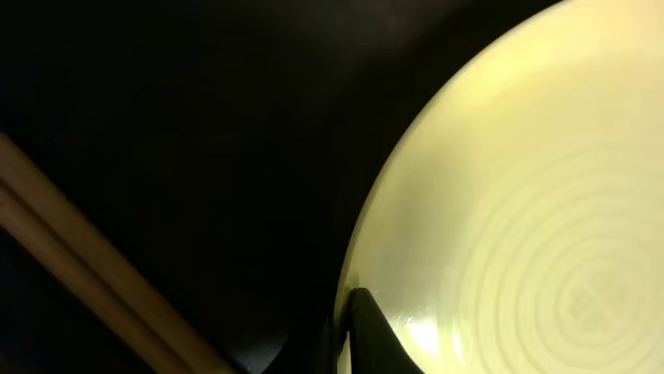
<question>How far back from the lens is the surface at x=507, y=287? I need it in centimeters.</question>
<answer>10.7 cm</answer>
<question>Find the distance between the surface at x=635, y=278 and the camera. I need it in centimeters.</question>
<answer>11.4 cm</answer>
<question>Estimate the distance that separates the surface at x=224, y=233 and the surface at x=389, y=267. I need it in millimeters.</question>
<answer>48 mm</answer>
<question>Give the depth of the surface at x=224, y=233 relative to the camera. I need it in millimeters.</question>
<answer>93 mm</answer>
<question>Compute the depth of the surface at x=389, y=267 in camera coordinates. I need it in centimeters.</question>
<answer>9.8 cm</answer>
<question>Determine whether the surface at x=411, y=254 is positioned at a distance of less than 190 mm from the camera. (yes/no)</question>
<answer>Yes</answer>
